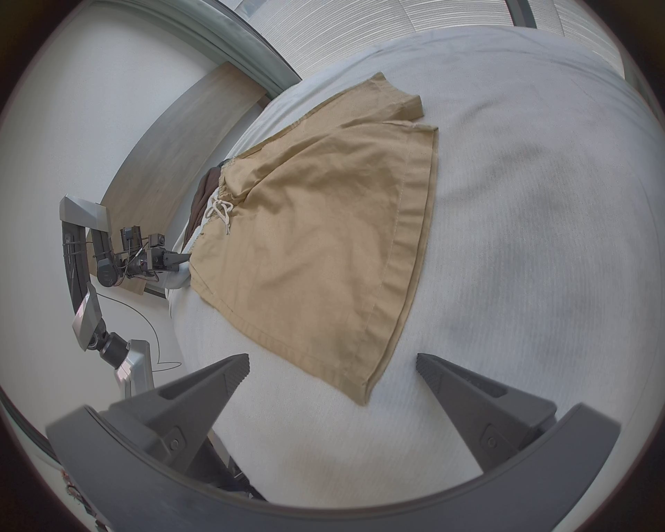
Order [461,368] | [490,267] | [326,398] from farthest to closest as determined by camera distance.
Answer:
[326,398] → [490,267] → [461,368]

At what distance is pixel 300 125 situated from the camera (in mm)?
342

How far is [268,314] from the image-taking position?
0.569ft

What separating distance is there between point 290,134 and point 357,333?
435mm

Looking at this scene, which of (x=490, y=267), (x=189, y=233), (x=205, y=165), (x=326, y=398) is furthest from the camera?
(x=205, y=165)

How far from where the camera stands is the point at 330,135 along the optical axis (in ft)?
0.571

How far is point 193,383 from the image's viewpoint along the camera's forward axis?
49 millimetres

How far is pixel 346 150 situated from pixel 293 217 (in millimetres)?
95

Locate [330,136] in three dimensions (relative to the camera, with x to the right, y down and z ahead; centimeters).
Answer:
(-0.1, -14.3, 17.3)

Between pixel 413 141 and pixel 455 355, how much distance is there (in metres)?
0.169

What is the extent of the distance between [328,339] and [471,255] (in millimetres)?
110

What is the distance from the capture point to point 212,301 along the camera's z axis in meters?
0.258

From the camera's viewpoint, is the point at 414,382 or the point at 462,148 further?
the point at 462,148

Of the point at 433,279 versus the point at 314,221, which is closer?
the point at 433,279

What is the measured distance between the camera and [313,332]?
135 mm

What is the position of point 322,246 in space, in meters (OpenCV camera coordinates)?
(-0.009, -0.018, 0.165)

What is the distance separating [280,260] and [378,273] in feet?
0.374

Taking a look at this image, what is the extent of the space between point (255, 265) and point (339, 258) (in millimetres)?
129

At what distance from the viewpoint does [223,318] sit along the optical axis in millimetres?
229

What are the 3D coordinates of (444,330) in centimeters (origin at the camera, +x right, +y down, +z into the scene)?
(6.3, 3.6, 8.7)

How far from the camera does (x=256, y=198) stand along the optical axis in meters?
0.276

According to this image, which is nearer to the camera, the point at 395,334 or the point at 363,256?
the point at 395,334

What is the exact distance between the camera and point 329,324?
130 millimetres
